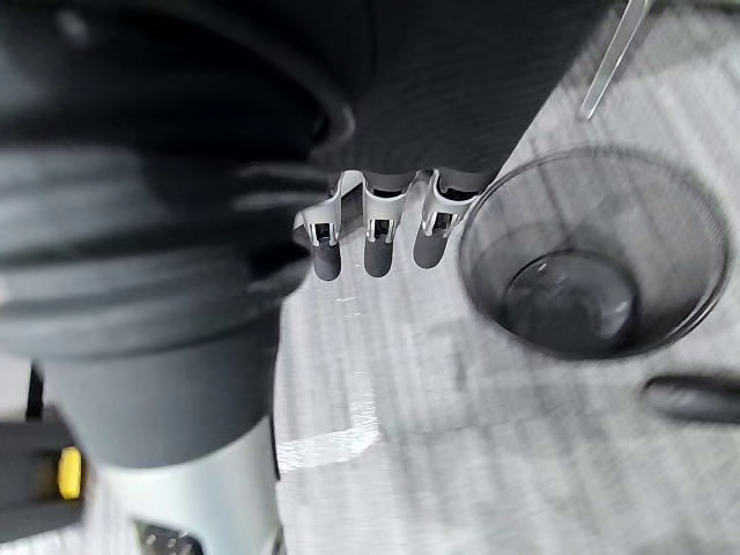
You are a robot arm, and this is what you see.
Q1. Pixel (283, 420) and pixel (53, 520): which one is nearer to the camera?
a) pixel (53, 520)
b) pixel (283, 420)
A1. b)

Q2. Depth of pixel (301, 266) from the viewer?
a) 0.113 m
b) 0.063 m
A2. b)

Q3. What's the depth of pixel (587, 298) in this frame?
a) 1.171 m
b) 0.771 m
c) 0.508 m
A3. c)

